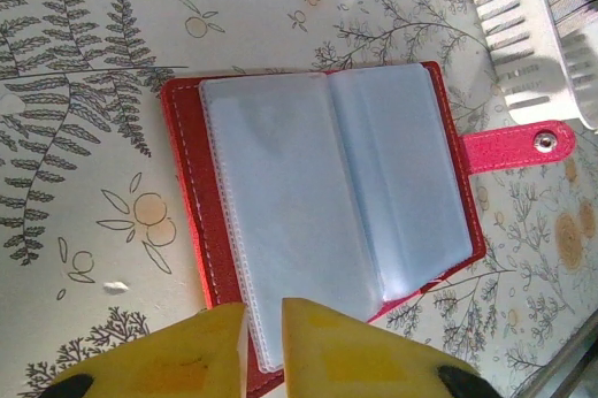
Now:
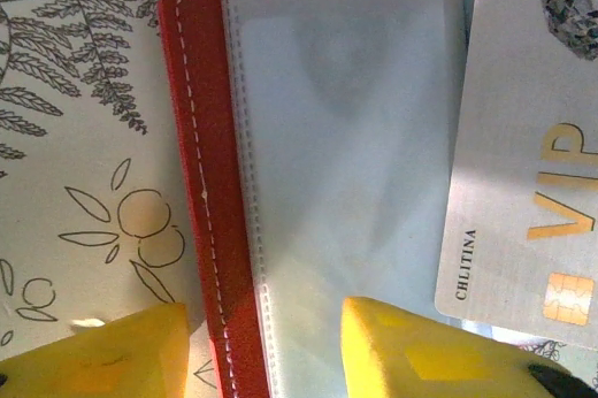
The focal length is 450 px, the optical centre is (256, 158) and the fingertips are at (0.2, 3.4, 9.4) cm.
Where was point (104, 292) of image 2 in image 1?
[125, 263]
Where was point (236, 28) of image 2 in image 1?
[208, 105]
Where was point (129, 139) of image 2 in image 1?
[140, 160]
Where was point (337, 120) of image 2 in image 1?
[272, 157]
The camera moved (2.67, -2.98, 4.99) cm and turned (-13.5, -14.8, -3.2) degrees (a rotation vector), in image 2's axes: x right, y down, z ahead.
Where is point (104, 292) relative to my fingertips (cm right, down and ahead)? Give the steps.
In image 1: (125, 263)
Lens distortion: small
Without the rotation = (125, 263) rotated by (13.5, 14.8, 3.2) degrees = (244, 149)
Parallax in y = 149 − 292 = -143 px
Pixels from centre = 149 − 158 = -9 px
Depth = (focal length × move down − pixels from centre × move ahead) ÷ parallax = (450 × (-2.98) − (-9) × 4.99) ÷ (-143) = (-1341 − (-44.91)) ÷ (-143) = -1296.09 ÷ (-143) = 9.1 cm
Right of the camera = (x − centre x) × depth ÷ focal length = (104 − 256) × 9.1 ÷ 450 = -3.1 cm
Down from the camera = (y − centre y) × depth ÷ focal length = (292 − 158) × 9.1 ÷ 450 = 2.7 cm
Offset = (right, down, depth) − fingertips = (-3.1, 2.7, 9.1) − (0.2, 3.4, 9.4) = (-3.3, -0.7, -0.3) cm
Would closing now pinch that exact spot? maybe
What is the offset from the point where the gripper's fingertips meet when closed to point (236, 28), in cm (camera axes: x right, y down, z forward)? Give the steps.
In image 1: (208, 105)
Lens distortion: small
Without the rotation = (208, 105) rotated by (13.5, 14.8, 3.2) degrees = (332, -9)
Parallax in x = 332 − 236 = 96 px
Pixels from centre = 332 − 256 = 76 px
Depth = (focal length × move right − pixels from centre × move ahead) ÷ parallax = (450 × 2.67 − 76 × 4.99) ÷ 96 = (1201.5 − 379.24) ÷ 96 = 822.26 ÷ 96 = 8.6 cm
Right of the camera = (x − centre x) × depth ÷ focal length = (236 − 256) × 8.6 ÷ 450 = -0.4 cm
Down from the camera = (y − centre y) × depth ÷ focal length = (28 − 158) × 8.6 ÷ 450 = -2.5 cm
Offset = (right, down, depth) − fingertips = (-0.4, -2.5, 8.6) − (0.2, 3.4, 9.4) = (-0.6, -5.9, -0.8) cm
Would closing now pinch that exact spot? no
